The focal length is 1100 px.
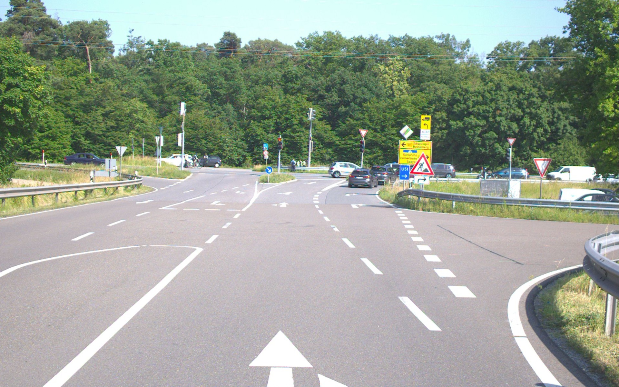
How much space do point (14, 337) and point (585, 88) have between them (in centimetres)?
3670

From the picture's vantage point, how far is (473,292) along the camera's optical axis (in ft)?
48.2

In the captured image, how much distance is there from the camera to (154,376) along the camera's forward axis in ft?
27.2

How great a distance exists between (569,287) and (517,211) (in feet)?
86.3

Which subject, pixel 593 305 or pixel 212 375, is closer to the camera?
pixel 212 375

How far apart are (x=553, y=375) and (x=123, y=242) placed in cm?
1559

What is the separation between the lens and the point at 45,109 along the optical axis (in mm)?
67268

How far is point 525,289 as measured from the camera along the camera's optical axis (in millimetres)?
15282

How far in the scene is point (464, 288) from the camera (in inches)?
597

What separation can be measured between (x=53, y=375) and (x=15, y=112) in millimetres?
60536

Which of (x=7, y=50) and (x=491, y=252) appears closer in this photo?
(x=491, y=252)

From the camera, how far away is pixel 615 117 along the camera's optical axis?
4267 centimetres

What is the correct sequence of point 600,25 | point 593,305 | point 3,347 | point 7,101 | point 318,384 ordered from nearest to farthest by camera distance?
1. point 318,384
2. point 3,347
3. point 593,305
4. point 600,25
5. point 7,101

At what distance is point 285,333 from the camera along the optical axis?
10.5 metres

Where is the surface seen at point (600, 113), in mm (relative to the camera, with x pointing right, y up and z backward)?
(11169, 2886, -42150)

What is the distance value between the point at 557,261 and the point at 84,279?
9.66m

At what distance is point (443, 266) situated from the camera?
62.3 feet

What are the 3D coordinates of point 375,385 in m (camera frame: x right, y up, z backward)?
(0.49, -1.41, -7.99)

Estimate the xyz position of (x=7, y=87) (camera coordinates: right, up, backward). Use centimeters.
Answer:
(-1765, 599, -6497)

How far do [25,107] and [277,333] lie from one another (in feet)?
190

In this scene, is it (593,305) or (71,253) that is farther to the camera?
(71,253)

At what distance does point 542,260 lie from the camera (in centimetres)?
2094

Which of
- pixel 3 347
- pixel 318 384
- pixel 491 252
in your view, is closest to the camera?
pixel 318 384
